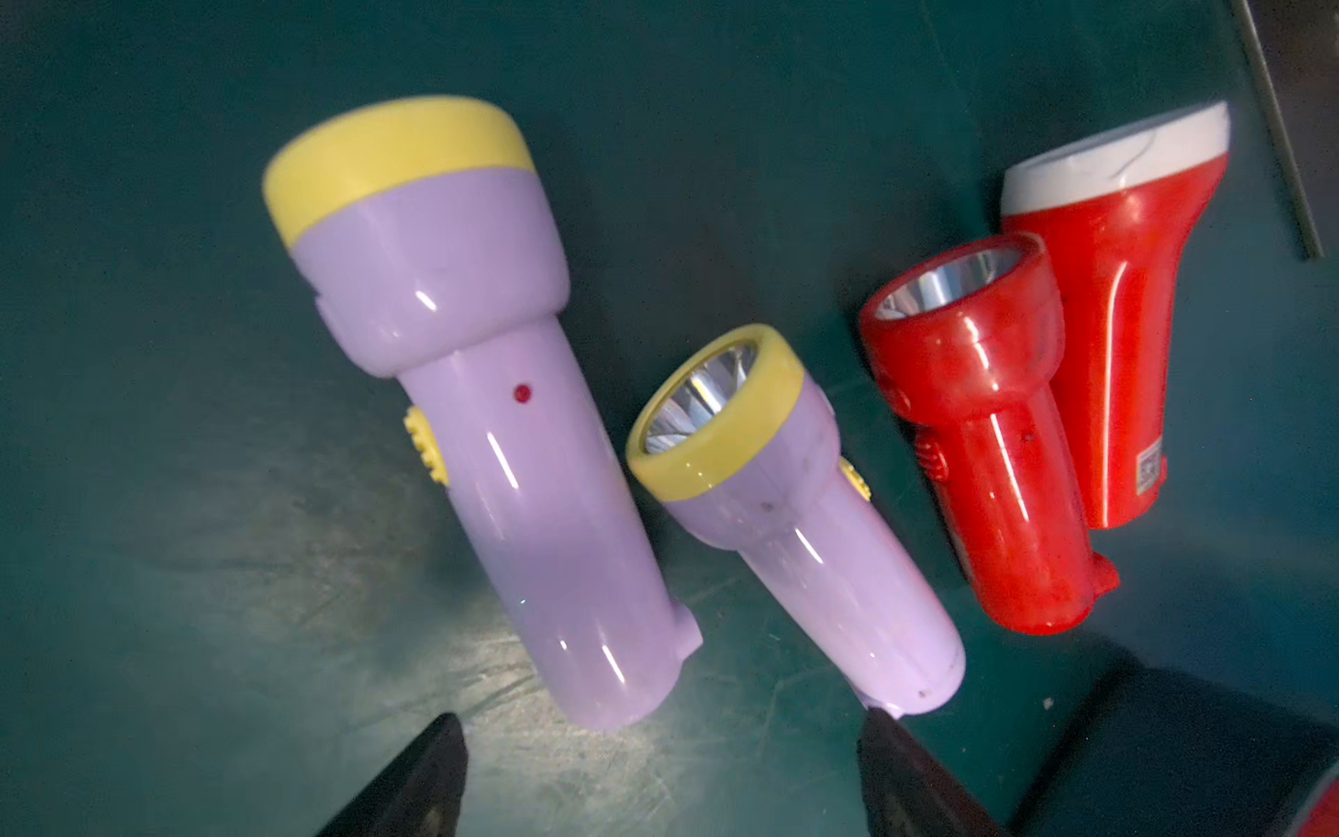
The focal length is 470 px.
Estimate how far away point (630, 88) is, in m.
0.116
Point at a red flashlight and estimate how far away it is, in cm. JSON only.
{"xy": [959, 326], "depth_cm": 10.8}
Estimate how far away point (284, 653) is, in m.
0.113
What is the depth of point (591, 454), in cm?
9.5
